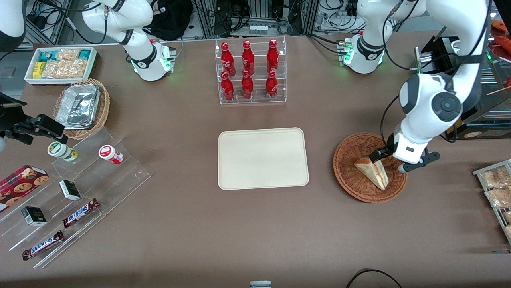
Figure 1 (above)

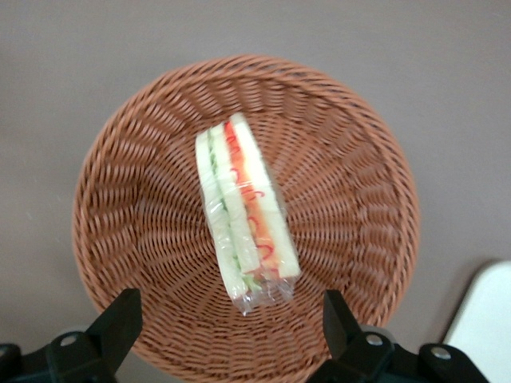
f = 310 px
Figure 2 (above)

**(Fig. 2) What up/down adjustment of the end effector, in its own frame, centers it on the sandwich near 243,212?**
33 millimetres up

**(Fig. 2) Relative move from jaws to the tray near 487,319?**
261 millimetres right, 108 millimetres down, 152 millimetres forward

